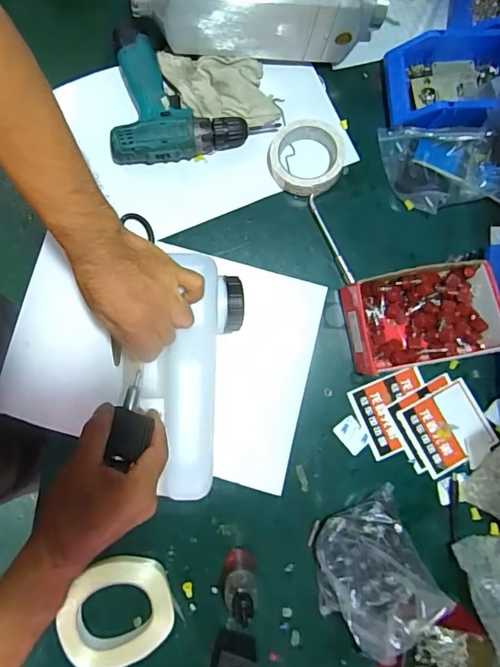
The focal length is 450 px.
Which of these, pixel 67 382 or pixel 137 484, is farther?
pixel 67 382

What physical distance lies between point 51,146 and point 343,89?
1.588ft

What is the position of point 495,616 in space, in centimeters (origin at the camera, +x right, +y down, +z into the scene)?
(25.4, 28.6, 55.5)

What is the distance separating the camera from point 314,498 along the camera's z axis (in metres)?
0.608

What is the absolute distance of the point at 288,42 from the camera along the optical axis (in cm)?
56.2

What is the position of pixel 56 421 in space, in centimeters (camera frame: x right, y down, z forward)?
(-24.8, 10.7, 58.5)

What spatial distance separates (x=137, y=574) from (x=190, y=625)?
90 mm

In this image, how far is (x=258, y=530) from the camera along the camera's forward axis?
60.5cm

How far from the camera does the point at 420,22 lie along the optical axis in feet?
2.116

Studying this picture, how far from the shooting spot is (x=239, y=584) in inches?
21.14

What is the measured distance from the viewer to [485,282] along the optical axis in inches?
23.14

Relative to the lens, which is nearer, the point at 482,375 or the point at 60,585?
the point at 60,585

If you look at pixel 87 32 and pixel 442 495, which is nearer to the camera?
pixel 442 495

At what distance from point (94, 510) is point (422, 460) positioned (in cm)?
41.4

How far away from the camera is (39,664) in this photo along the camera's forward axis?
1.925ft

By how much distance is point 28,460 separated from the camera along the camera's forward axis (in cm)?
85.0

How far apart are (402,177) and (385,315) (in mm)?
193

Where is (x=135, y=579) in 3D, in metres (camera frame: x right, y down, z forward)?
(-0.136, 0.278, 0.575)

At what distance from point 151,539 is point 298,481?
0.629 feet

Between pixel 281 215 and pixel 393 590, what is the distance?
0.454 meters

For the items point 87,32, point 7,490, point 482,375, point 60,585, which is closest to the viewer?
point 60,585

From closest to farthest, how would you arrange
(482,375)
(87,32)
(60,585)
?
1. (60,585)
2. (482,375)
3. (87,32)

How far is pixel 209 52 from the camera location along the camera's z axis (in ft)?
1.880
